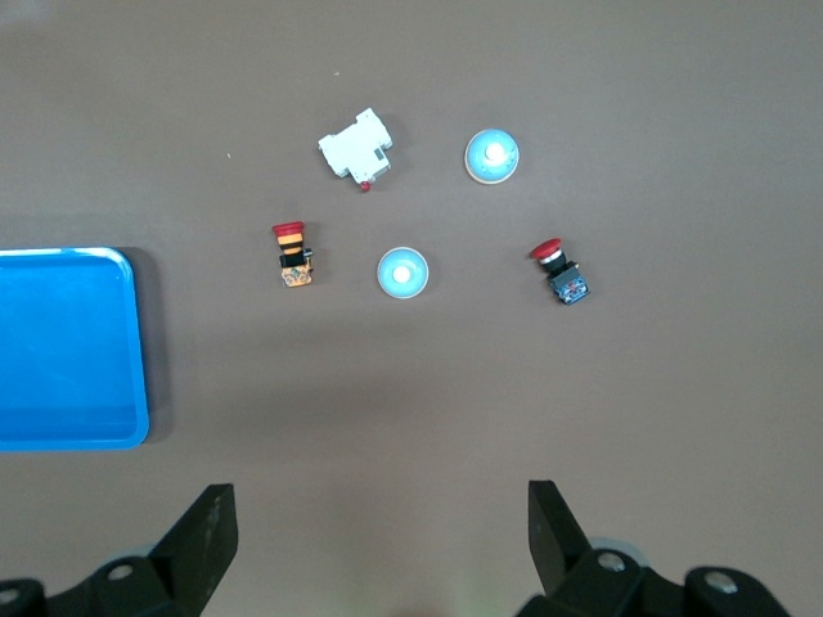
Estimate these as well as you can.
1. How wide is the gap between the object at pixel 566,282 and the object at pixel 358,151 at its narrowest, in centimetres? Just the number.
20
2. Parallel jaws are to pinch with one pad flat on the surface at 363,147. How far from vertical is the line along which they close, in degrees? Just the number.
1
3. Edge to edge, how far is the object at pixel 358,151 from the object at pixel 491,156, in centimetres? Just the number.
9
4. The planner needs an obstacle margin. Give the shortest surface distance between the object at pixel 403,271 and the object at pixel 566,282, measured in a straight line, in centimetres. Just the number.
13
